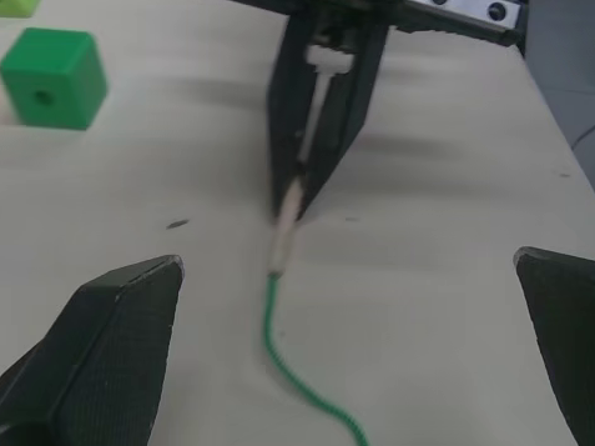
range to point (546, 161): 20.9 centimeters
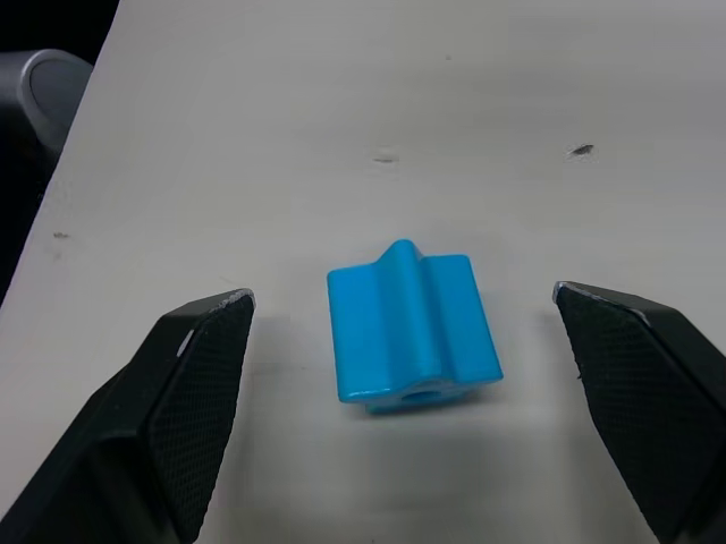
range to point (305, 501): 9.0 centimeters
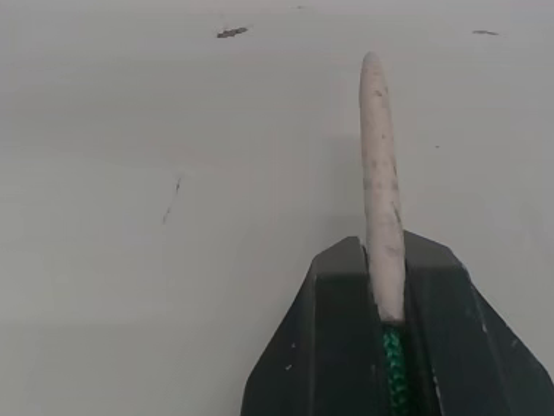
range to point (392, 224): 8.2 centimeters
